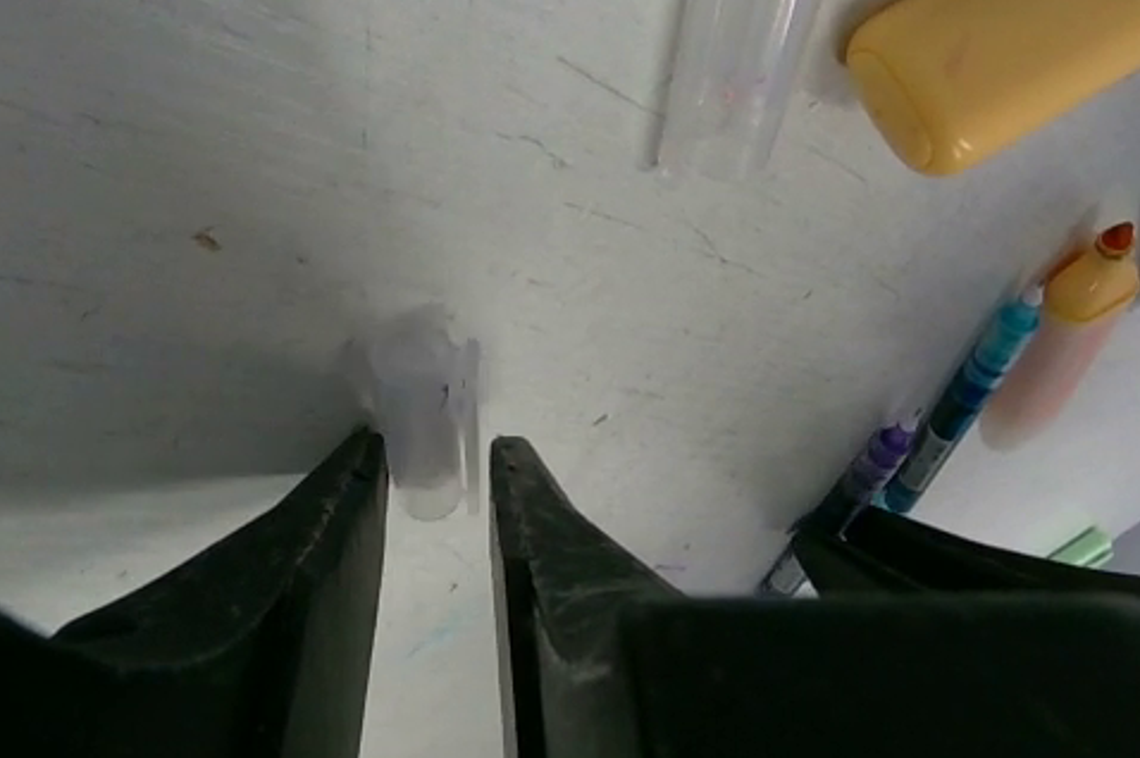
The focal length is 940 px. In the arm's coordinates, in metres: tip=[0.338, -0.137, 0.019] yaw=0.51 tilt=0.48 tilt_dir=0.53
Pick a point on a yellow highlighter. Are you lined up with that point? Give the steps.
Yellow highlighter: at (1002, 44)
Going straight down, the gripper lands at: (433, 452)
Offset right in the picture: about 0.075 m
Offset up in the picture: about 0.060 m
Picture right, in the arm's axes = (cos(yaw), sin(yaw)) = (cos(0.51), sin(0.51)) = (0.873, 0.488)
Picture up, in the arm's axes = (-sin(yaw), cos(yaw)) = (-0.488, 0.873)
Move = offset right * picture right + offset up * picture up = 0.075 * (0.873, 0.488) + 0.060 * (-0.488, 0.873) = (0.036, 0.089) m
Target = tip + move = (0.338, -0.137) + (0.036, 0.089) = (0.374, -0.048) m
Distance to move = sqrt(0.036^2 + 0.089^2) = 0.096 m
Lined up (within 0.02 m)? 0.096 >= 0.02, so no
